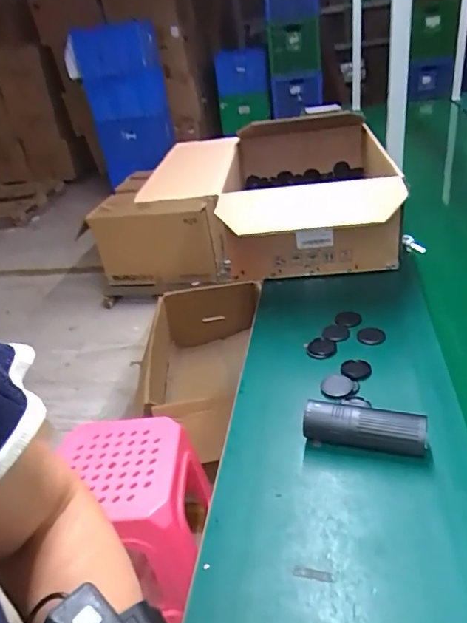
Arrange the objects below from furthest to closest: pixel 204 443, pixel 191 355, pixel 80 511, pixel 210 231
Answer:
pixel 210 231
pixel 191 355
pixel 204 443
pixel 80 511

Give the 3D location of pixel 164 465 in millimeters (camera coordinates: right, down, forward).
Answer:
(-157, 350, 1066)

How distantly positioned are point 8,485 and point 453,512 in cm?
50.7

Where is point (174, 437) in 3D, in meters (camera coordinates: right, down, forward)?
(-0.141, 0.298, 1.115)

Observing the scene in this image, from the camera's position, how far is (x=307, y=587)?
0.505m

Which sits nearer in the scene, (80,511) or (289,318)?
(80,511)

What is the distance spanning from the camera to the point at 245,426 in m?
0.718

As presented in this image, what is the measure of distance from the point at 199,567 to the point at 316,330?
0.496 meters

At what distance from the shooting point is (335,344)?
86.3 centimetres

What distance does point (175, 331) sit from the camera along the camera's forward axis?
199.2cm

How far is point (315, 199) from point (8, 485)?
87.2cm

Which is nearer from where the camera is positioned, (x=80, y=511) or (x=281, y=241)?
(x=80, y=511)

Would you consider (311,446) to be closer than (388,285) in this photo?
Yes

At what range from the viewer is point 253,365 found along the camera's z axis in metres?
0.844

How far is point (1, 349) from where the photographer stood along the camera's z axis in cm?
29.3

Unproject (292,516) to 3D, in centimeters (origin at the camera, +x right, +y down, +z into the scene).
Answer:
(7.4, 25.5, 57.8)

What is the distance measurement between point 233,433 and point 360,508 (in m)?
0.217

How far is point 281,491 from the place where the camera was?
60.7 cm

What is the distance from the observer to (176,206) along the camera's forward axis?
2366mm

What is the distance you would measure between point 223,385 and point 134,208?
1258 millimetres

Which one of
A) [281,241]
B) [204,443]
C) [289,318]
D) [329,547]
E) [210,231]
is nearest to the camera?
[329,547]

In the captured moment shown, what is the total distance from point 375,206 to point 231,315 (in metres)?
1.019

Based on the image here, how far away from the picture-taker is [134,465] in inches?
41.56
